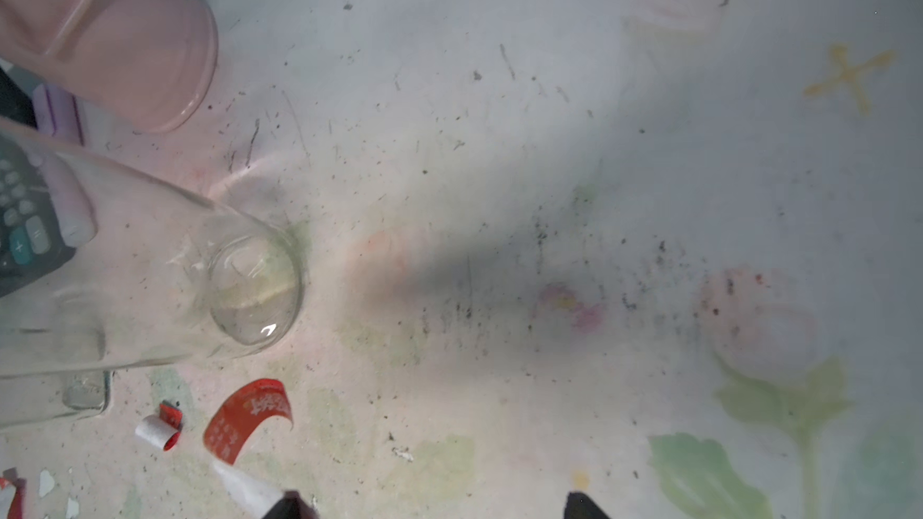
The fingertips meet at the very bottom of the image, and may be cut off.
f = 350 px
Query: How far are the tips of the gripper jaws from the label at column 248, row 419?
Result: Close to 157 millimeters.
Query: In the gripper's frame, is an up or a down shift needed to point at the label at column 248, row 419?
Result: It's down in the gripper's frame.
